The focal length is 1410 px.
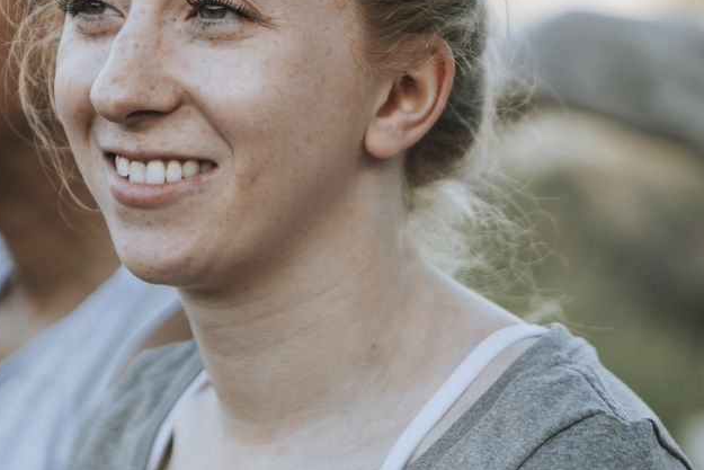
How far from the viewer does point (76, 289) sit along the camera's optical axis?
2.54 metres

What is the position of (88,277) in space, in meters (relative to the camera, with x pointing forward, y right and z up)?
(2.54, -0.48, -0.08)

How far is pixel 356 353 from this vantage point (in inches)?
73.4

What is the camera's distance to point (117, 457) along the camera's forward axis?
82.8 inches

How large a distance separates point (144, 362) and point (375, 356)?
54cm

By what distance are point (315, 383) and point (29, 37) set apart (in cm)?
87

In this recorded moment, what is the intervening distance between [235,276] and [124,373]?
0.50 metres

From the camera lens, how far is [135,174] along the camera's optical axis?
5.99ft

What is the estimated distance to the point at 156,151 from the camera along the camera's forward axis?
1.78m

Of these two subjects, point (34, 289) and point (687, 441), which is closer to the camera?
point (34, 289)

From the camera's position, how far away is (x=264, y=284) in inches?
73.0

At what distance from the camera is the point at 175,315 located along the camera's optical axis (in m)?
2.35

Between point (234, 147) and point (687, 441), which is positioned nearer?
point (234, 147)

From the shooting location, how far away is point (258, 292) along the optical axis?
1.86 metres

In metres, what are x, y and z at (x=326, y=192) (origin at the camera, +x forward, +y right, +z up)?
(1.83, -0.03, 0.06)

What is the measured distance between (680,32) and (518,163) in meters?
1.53

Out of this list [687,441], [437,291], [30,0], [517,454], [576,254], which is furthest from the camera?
[576,254]

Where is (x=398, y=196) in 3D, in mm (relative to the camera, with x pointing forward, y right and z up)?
(1965, 64, 54)

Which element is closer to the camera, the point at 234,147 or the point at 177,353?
the point at 234,147

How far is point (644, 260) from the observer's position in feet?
30.3

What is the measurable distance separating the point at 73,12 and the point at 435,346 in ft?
2.22

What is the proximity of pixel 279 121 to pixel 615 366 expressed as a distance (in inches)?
234

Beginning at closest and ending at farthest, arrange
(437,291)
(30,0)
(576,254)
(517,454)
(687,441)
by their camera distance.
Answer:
(517,454), (437,291), (30,0), (687,441), (576,254)
